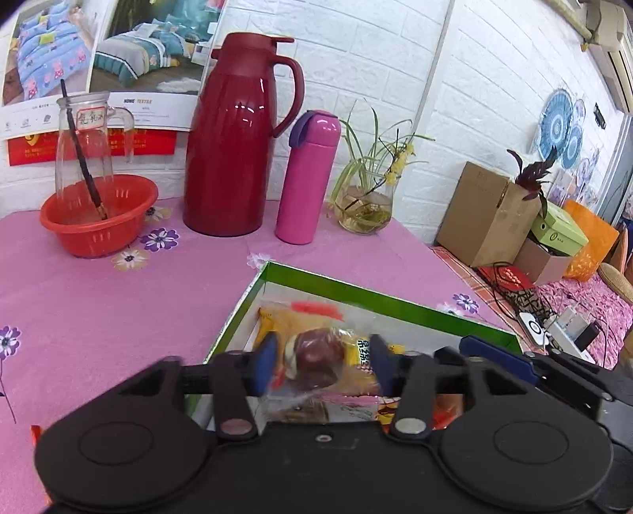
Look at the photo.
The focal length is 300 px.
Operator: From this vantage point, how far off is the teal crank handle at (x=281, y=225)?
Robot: not in this picture
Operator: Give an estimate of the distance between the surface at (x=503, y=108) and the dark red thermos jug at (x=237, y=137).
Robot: 71.5 centimeters
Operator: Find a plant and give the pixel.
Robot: (x=366, y=206)
